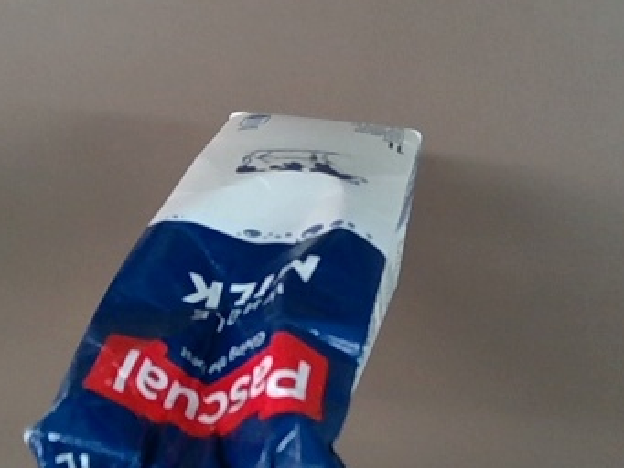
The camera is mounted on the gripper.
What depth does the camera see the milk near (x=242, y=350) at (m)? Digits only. 0.130
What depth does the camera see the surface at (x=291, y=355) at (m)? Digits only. 0.125
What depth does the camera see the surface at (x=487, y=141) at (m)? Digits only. 0.437
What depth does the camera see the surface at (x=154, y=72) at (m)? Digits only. 0.419
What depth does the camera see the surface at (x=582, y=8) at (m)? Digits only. 0.419
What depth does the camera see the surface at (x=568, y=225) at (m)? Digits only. 0.453
